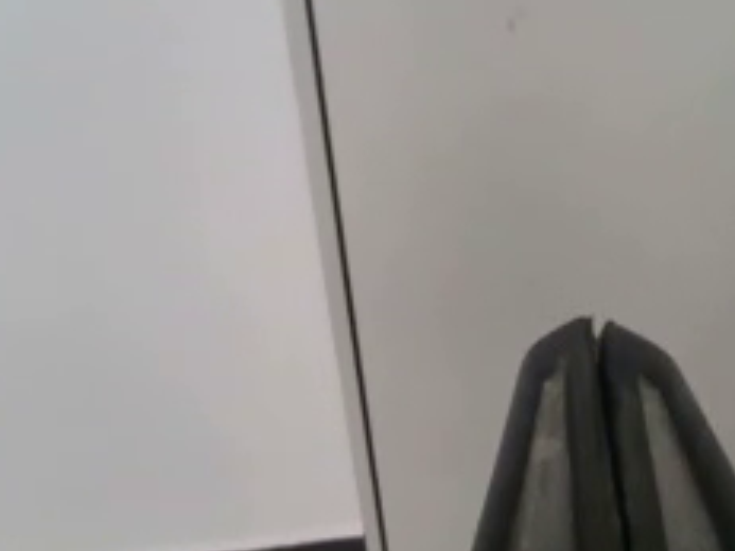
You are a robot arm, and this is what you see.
(1) Taking 60 cm as the threshold, is point (233,501) beyond it from the camera? (yes/no)
Solution: yes
(2) Calculate the distance from point (55,205) to point (345,227). No need to be exact.
Solution: 41 cm
(3) How far is it from point (294,11) over to point (316,128)? No need to be exact.
Solution: 5 cm
